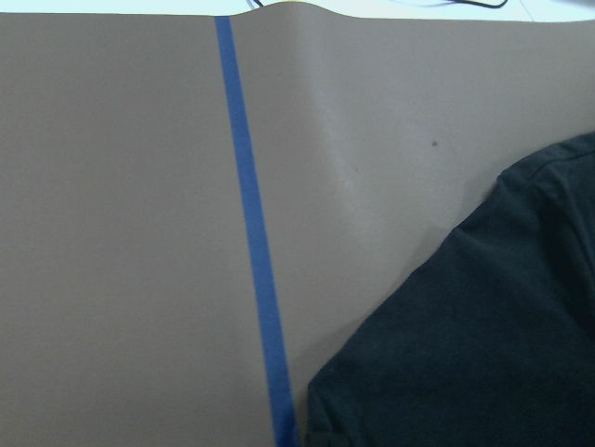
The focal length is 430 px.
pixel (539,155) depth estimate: 27 cm
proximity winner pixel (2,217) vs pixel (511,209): pixel (2,217)
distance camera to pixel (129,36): 27 cm
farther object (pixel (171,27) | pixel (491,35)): pixel (491,35)
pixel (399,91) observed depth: 29 cm
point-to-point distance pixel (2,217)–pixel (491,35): 35 cm
